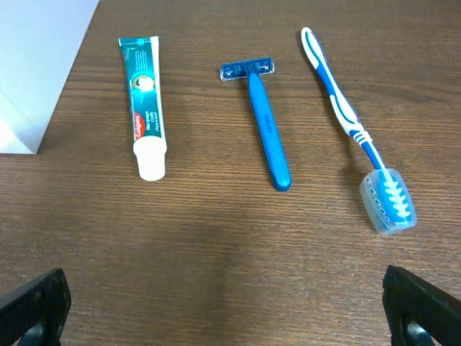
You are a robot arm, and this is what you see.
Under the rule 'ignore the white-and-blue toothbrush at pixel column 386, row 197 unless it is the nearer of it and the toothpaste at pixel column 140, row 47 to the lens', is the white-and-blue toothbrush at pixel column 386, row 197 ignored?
No.

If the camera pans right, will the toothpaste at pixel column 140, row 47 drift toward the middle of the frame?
No.

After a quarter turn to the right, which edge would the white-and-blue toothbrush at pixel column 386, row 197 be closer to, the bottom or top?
Bottom.

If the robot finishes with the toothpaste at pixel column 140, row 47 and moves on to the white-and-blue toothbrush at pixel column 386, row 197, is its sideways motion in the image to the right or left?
Right.

